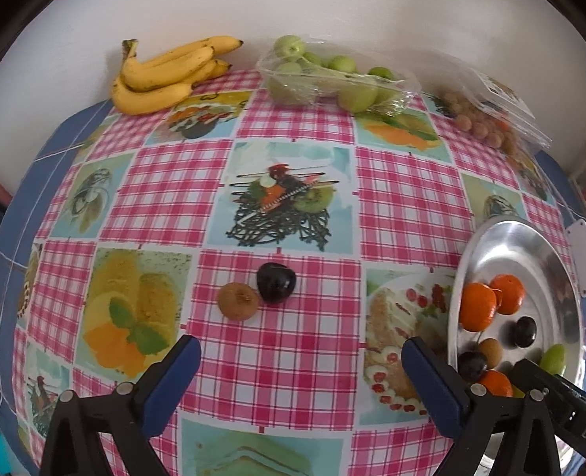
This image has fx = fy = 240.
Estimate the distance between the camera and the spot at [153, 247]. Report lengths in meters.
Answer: 0.184
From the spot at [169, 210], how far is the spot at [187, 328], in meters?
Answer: 0.108
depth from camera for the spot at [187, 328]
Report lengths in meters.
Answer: 0.155
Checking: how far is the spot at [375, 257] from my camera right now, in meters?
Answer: 0.179
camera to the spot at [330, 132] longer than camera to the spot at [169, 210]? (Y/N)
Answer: Y
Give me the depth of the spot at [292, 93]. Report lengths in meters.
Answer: 0.237
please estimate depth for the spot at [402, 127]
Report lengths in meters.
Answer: 0.256
